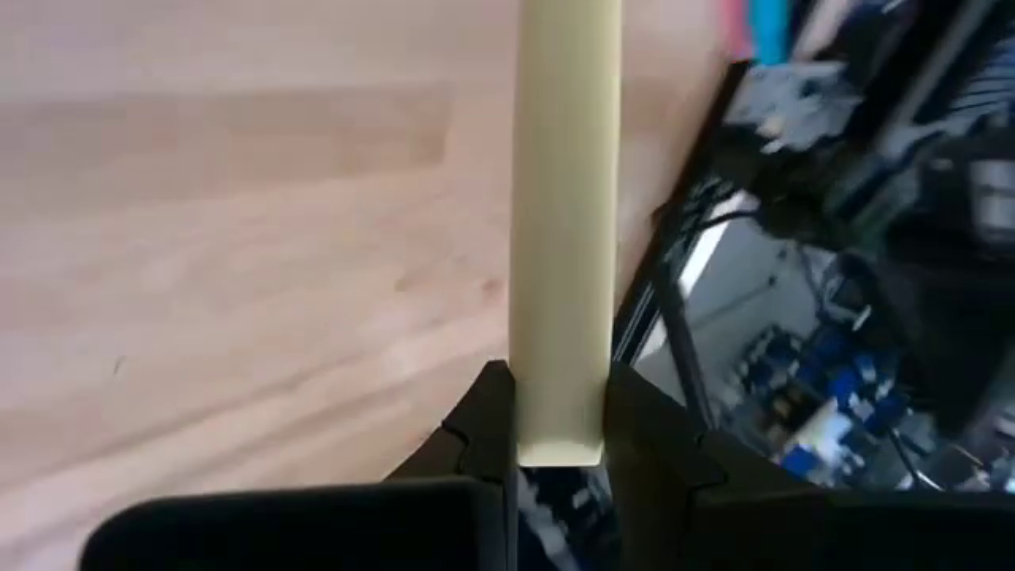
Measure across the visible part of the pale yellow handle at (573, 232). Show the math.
Real size ≈ 1.9 cm
Endpoints: (511, 231), (614, 234)
Size in pixels = √((614 - 511)² + (234 - 231)²) = 103 px
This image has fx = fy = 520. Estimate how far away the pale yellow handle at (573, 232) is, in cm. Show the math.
Distance = focal length · real size / size in pixels = 520 · 1.9 / 103 = 9.6 cm
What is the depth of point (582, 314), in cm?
9.3
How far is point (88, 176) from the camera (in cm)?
19.3
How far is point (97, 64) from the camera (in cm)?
17.6
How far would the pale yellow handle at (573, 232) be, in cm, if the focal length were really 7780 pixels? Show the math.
Distance = focal length · real size / size in pixels = 7780 · 1.9 / 103 = 143.5 cm
